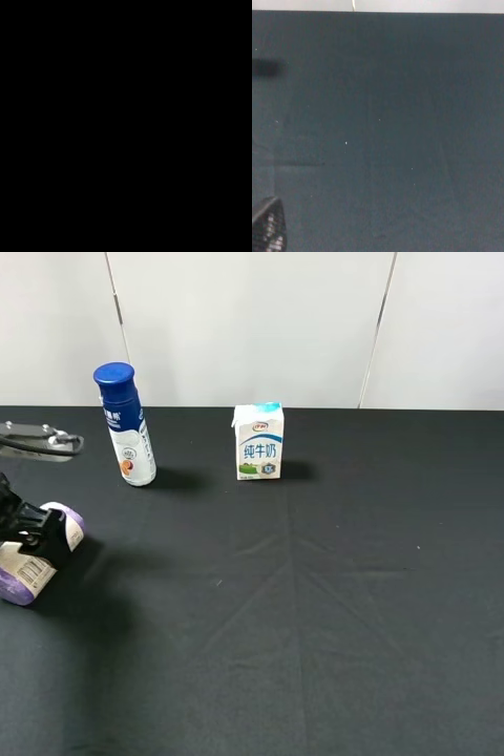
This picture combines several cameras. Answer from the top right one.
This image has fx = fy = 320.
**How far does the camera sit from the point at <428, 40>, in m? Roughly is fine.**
about 0.60 metres

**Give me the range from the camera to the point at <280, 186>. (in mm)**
about 408 millimetres

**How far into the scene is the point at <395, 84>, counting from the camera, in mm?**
about 520 millimetres

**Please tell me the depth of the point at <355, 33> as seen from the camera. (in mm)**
about 612 millimetres

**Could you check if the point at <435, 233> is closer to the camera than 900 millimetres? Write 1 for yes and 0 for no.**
1

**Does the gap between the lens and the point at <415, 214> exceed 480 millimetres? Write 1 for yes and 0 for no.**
0

